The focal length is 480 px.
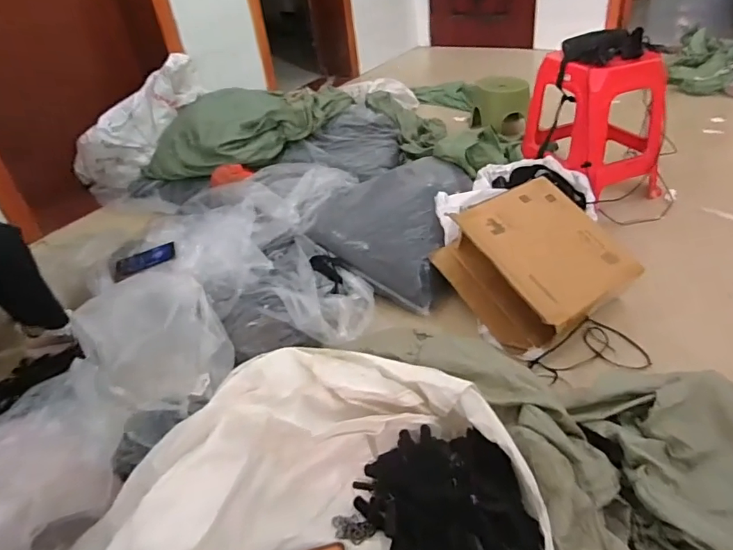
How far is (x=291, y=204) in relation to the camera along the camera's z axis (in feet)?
5.054

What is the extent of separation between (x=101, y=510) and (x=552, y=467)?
73.5 centimetres

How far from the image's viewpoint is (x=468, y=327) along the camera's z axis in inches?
47.78

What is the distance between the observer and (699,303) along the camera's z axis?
1.223 meters

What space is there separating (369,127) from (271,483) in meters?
1.528

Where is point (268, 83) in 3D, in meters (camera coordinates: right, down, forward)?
(-0.523, -1.043, 2.529)

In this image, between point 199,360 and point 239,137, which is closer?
point 199,360

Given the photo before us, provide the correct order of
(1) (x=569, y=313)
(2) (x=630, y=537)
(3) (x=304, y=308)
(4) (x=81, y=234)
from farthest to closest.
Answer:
(4) (x=81, y=234) → (3) (x=304, y=308) → (1) (x=569, y=313) → (2) (x=630, y=537)

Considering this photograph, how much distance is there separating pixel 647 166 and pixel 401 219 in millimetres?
950

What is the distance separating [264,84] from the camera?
2.509m

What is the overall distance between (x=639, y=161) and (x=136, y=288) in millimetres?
1644

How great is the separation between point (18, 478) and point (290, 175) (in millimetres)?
1104

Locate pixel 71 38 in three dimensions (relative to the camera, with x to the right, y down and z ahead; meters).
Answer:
(-1.238, -1.005, 2.017)

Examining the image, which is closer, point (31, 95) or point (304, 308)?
point (304, 308)

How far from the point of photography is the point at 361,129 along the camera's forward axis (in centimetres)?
195.6

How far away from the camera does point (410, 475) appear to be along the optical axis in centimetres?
72.1

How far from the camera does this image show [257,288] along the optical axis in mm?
1258

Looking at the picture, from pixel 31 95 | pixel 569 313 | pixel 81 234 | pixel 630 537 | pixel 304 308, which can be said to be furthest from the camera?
pixel 31 95

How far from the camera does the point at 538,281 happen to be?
1125 millimetres

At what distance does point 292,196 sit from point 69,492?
3.223 feet

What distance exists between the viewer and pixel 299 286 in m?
1.231

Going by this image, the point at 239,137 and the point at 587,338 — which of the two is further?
the point at 239,137

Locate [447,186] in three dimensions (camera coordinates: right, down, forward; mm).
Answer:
(264, -293, 1507)
